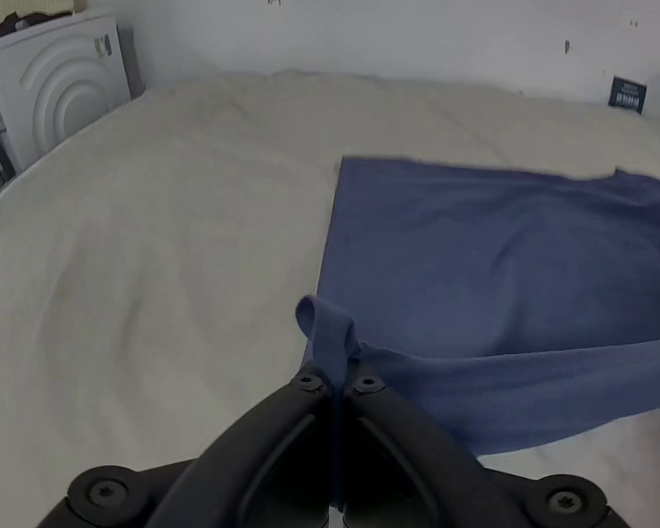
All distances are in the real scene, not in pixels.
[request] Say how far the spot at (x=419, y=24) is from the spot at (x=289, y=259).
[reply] Roughly 0.93 metres.
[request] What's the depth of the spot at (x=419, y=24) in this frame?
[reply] Roughly 0.80 metres.
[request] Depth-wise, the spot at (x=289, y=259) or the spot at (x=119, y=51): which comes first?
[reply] The spot at (x=289, y=259).
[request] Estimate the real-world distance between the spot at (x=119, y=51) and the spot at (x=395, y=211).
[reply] Roughly 1.21 metres.
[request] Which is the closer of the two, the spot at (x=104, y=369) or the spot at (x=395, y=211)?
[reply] The spot at (x=104, y=369).
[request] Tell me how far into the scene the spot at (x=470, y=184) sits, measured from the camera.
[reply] Roughly 0.38 metres.
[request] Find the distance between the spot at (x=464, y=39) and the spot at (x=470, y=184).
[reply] Roughly 0.76 metres.
